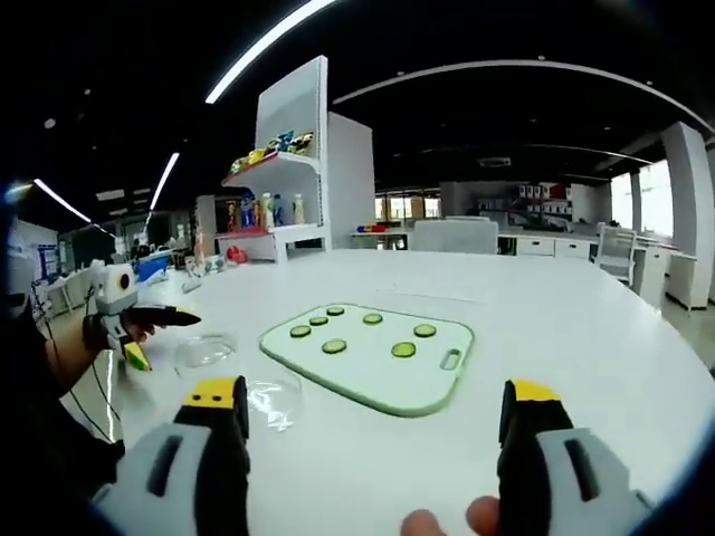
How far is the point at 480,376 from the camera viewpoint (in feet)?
0.728

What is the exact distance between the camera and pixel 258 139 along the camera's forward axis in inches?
58.18

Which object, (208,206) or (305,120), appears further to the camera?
(208,206)

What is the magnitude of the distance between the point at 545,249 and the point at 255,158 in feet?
8.216

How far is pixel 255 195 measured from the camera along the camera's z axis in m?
1.525

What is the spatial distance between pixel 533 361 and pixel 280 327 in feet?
1.248

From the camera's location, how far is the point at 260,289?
24.32 inches

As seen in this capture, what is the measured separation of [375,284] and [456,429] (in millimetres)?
469

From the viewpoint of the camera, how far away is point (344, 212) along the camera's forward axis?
10.013ft

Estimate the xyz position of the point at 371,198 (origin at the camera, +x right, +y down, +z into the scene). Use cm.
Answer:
(0.9, -112.1, 361.6)

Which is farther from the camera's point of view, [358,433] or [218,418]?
[358,433]

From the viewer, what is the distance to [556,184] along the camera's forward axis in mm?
3927

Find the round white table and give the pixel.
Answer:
(581, 324)

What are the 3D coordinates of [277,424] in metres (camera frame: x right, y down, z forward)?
(-0.086, 0.145, 0.171)

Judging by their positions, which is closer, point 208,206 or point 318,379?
point 318,379

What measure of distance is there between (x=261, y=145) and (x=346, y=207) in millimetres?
1703

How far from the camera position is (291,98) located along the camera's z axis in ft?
4.093

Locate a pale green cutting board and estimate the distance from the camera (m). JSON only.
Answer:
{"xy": [369, 374], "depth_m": 0.244}

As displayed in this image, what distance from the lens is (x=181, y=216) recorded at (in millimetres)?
4746
